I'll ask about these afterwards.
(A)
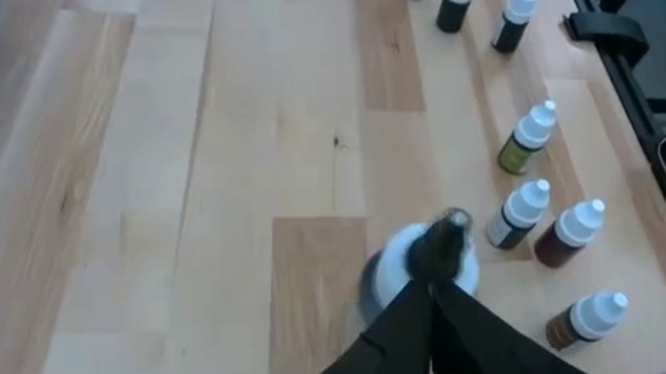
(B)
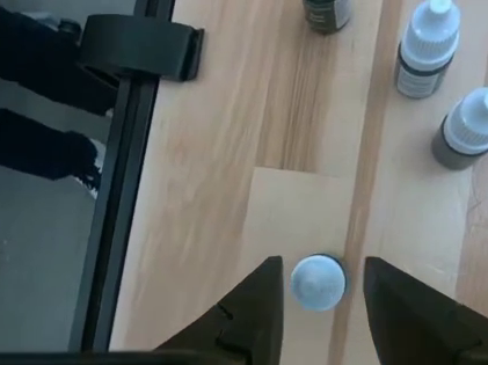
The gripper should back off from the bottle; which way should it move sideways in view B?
left
